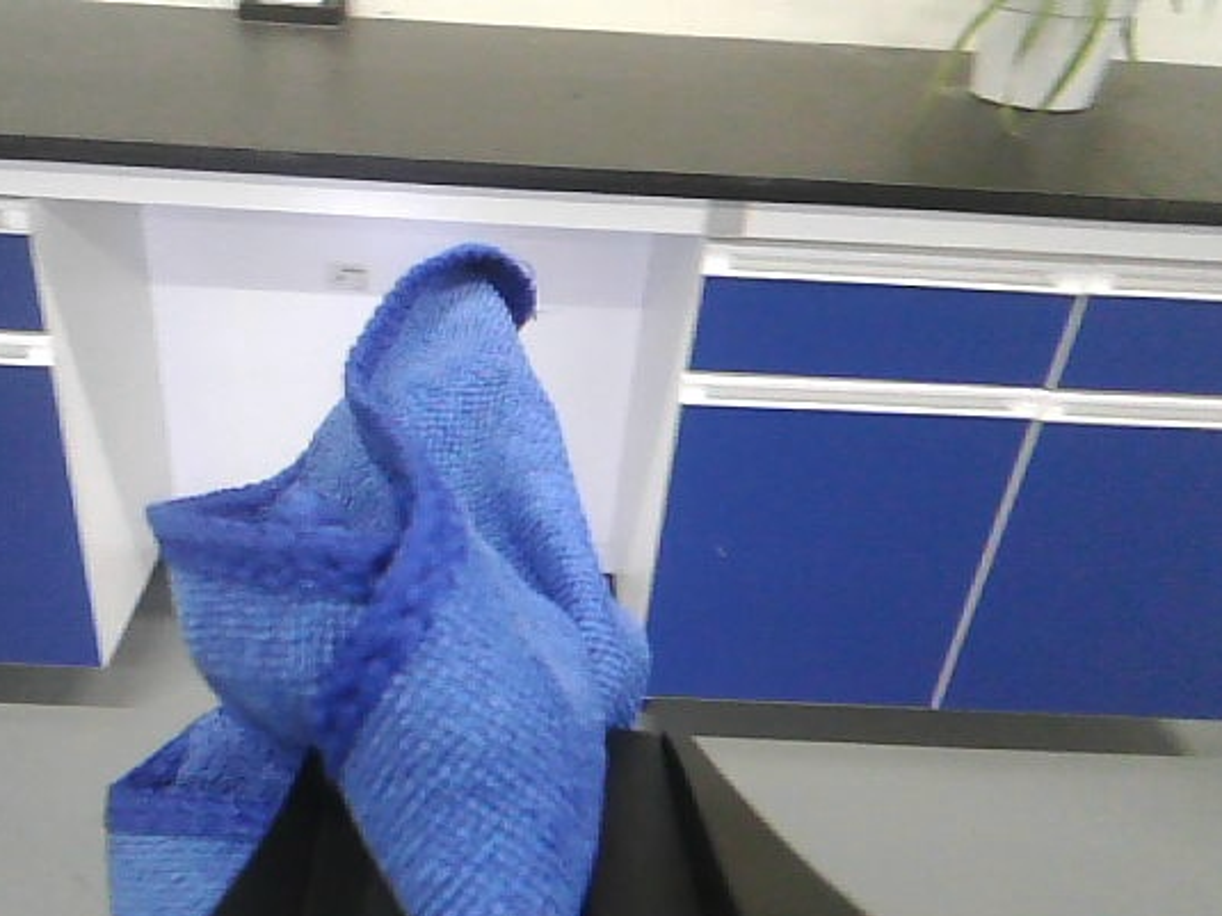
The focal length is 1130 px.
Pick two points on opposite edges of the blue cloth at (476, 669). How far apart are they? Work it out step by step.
True size ≈ 5.0 cm
Endpoints: (183, 629), (642, 693)
Size in pixels = √((642 − 183)² + (693 − 629)²) = 463 px
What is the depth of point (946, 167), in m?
1.16
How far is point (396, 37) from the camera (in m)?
1.58
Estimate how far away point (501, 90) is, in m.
1.34
